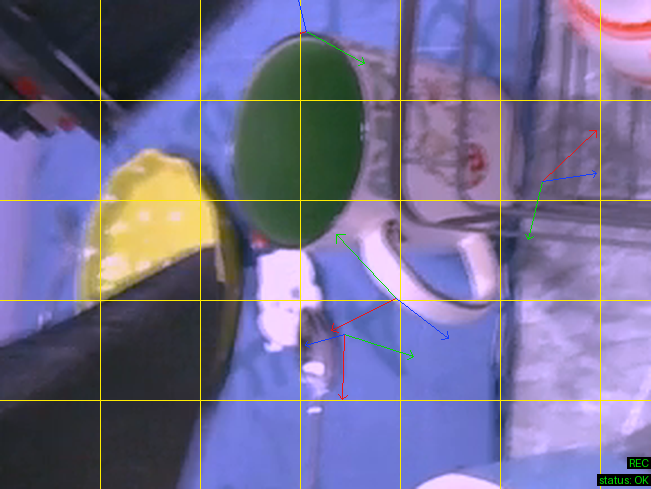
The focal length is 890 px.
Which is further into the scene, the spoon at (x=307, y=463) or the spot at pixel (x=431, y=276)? spoon at (x=307, y=463)
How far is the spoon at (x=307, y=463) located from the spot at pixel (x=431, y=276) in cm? 15.5
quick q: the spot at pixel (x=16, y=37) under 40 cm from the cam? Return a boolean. true
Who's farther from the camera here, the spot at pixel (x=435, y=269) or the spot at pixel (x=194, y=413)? spot at pixel (x=435, y=269)
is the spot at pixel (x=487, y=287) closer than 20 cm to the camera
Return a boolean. false
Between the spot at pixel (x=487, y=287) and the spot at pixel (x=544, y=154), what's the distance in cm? 7.7
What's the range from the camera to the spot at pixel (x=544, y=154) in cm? 43.9
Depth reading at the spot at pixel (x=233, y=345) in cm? 62.3
